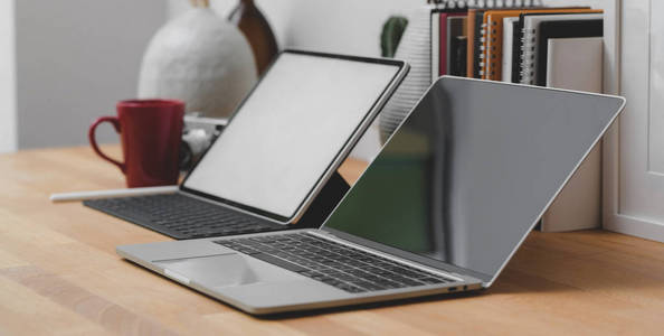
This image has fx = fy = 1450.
What is the depth value of the silver laptop @ x=413, y=206 (meters)?
Answer:
about 1.28 m
Does the white vase @ x=198, y=64 measure wider than 0.36 m across?
Answer:
no
Which of the black keyboard @ x=333, y=262 and the book @ x=587, y=178 is at the front, depth-wise?
Answer:
the black keyboard
